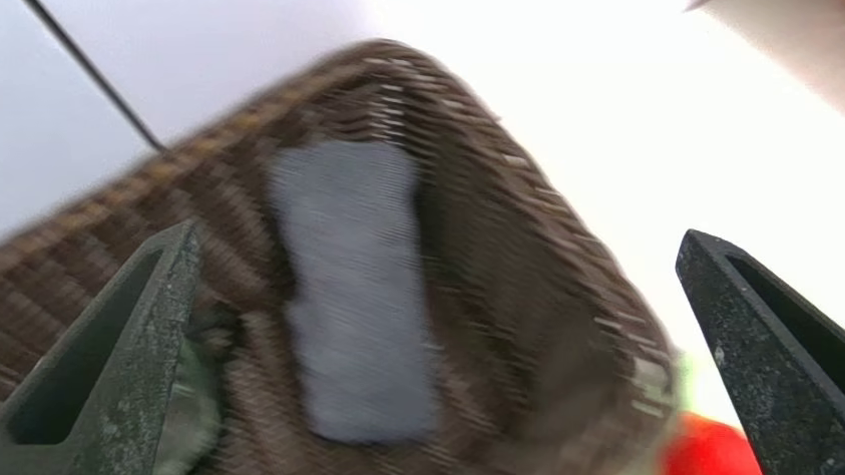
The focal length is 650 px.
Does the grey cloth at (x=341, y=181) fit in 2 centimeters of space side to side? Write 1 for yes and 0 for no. 0
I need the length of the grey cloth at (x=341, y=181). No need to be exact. I make the grey cloth at (x=341, y=181) about 13 centimeters.
